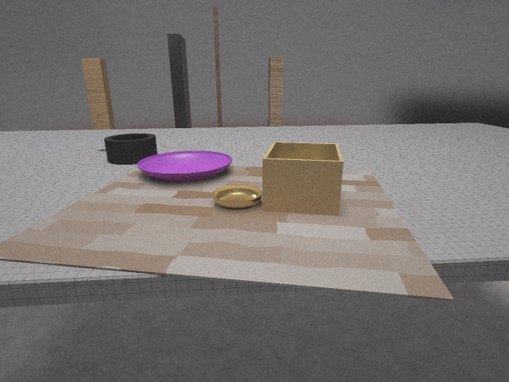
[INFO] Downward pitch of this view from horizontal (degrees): 19°
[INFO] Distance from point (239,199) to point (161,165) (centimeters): 24.2 cm
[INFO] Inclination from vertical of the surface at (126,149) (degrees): 0°
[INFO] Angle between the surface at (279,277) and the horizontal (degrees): 0°
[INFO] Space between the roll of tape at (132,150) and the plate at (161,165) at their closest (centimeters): 4.9 cm
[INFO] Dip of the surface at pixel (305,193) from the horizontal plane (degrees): 90°
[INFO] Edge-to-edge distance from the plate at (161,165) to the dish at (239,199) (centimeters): 6.6 cm
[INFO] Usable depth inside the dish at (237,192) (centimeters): 1.2 cm
